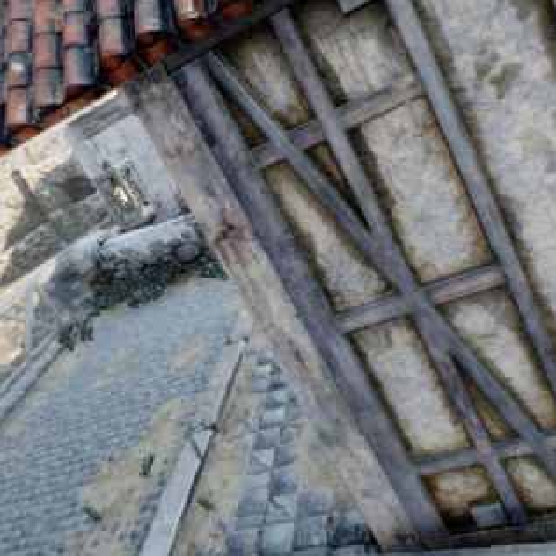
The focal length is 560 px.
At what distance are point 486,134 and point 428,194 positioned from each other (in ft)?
1.04

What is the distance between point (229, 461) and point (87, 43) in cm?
356

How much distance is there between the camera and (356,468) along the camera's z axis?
3.10 m

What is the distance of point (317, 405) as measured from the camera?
2.95 metres

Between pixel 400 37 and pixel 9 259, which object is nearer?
pixel 400 37

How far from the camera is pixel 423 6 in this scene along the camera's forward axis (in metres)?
2.05

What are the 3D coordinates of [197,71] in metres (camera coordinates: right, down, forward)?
(-0.33, -0.86, 2.23)

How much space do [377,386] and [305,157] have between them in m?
1.20

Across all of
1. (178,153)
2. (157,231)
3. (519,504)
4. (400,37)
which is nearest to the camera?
(400,37)

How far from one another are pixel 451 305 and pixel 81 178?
21.6m

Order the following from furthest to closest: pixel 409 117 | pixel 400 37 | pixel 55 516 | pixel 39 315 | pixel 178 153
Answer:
pixel 39 315, pixel 55 516, pixel 178 153, pixel 409 117, pixel 400 37

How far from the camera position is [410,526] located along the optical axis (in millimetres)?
3221

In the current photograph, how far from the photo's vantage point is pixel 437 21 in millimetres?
2065

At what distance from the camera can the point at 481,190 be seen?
90.7 inches

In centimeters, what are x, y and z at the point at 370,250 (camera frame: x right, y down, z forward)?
(39, -13, 250)

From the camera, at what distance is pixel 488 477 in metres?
3.01

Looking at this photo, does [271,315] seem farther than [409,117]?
Yes

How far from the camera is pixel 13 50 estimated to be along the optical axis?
247 cm

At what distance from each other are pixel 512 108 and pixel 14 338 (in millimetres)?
17003

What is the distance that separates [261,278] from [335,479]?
2028 millimetres

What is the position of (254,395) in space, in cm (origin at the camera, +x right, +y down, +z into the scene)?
(-25, 108, 548)

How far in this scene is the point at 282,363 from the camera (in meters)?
2.87

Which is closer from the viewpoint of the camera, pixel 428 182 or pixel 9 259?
pixel 428 182
